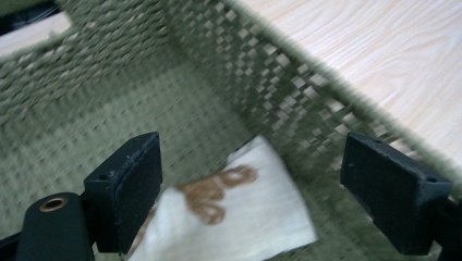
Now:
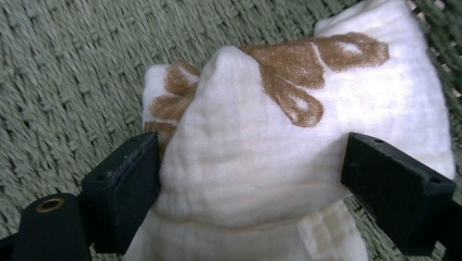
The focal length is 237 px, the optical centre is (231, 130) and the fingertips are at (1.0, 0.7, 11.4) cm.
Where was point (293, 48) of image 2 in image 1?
[205, 181]
